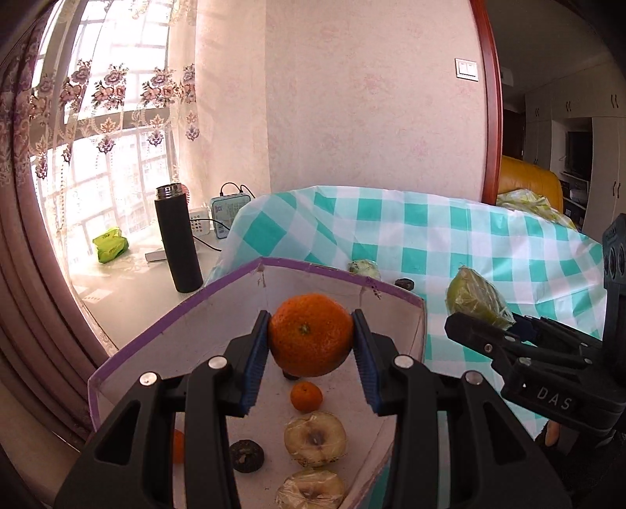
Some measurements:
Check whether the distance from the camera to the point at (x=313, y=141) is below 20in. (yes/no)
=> No
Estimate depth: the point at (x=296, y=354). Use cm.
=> 9.3cm
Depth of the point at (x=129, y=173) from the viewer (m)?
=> 0.848m
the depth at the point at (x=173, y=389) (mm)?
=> 63mm
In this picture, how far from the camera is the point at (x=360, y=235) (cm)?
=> 54.5cm
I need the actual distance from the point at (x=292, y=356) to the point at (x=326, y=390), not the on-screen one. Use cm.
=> 22.2cm
